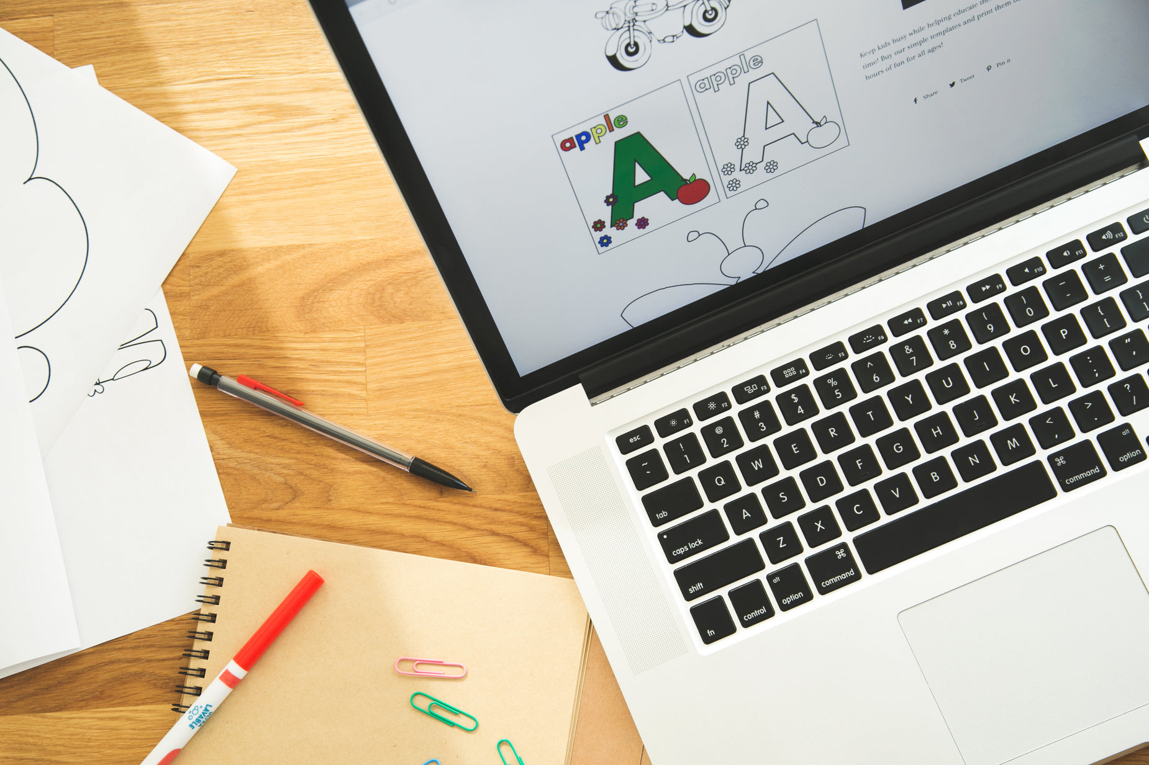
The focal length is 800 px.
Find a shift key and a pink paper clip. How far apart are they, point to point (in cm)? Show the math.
Shift key: pixel (720, 570), depth ≈ 35.6 cm
Pink paper clip: pixel (428, 672), depth ≈ 40.3 cm
Difference in the image plane ≈ 15.1 cm
Depth difference = 40.3 − 35.6 = 4.7 cm
Straight-line distance = √(difference in the image plane² + depth difference²) = √(15.1² + 4.7²) = 15.8 cm
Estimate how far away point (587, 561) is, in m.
0.36
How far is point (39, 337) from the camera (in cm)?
43.4
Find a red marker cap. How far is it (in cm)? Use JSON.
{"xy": [278, 620], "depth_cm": 40.6}
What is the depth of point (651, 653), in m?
0.36
